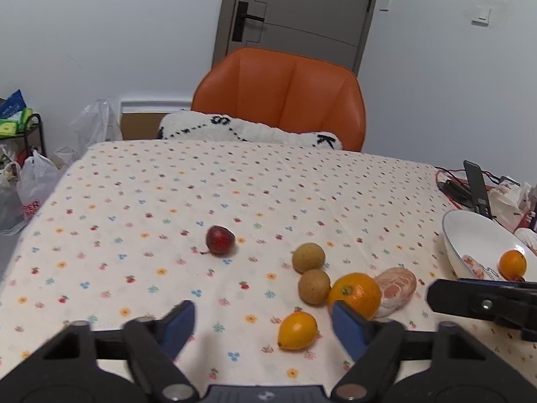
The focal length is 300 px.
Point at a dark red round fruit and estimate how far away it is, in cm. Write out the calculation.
Pixel: (220, 239)
Edge pixels: (206, 236), (234, 245)
Apparent size = sqrt((234 - 206)^2 + (245 - 236)^2) = 29 px
Actual size ≈ 2.5 cm
Distance = focal length * actual size / apparent size = 300 * 2.5 / 29 = 25.9 cm
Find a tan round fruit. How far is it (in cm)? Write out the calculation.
Pixel: (308, 255)
Edge pixels: (292, 261), (324, 252)
Apparent size = sqrt((324 - 292)^2 + (261 - 252)^2) = 33 px
Actual size ≈ 2.8 cm
Distance = focal length * actual size / apparent size = 300 * 2.8 / 33 = 25.5 cm
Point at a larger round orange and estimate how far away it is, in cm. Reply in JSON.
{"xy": [357, 289], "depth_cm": 19.8}
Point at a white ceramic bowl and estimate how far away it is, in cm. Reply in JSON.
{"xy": [472, 234], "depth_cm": 33.2}
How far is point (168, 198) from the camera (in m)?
0.306
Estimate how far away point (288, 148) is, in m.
0.488
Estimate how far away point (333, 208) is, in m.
0.349
